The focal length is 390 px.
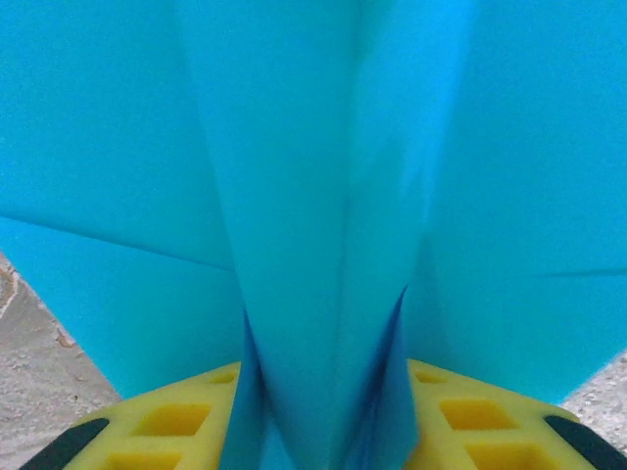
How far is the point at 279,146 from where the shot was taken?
0.223 feet

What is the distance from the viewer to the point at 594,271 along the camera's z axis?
84 mm

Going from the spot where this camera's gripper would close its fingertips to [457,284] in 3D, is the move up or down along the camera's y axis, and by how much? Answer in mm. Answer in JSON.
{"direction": "up", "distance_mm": 24}

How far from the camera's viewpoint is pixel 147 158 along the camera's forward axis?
7.7 centimetres

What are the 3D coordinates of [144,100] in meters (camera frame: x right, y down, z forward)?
(-0.033, -0.026, 0.073)

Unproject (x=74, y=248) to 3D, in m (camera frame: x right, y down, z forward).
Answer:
(-0.052, 0.003, 0.081)

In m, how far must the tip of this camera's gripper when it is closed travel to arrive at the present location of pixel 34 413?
0.07

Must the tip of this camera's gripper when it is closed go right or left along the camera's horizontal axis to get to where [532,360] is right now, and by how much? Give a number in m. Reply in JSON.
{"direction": "right", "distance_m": 0.049}

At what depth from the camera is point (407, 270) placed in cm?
8.2

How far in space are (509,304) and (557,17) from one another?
5.8 cm

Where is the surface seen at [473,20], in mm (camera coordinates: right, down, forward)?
(28, -39, 69)

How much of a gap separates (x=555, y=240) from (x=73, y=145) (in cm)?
10.1

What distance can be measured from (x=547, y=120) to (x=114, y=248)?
0.09 metres

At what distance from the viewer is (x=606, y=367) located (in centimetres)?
9.6

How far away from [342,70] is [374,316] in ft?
0.16

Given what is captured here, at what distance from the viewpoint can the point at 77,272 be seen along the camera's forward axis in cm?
8.2

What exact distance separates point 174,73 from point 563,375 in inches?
4.26

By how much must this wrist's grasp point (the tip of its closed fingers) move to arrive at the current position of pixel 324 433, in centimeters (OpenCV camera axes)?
(0.0, 0.7, -1.1)

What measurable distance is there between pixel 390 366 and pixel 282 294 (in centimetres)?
3.3

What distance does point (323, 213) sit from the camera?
0.07 m

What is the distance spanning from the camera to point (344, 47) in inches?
2.45

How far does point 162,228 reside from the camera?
8.0 centimetres
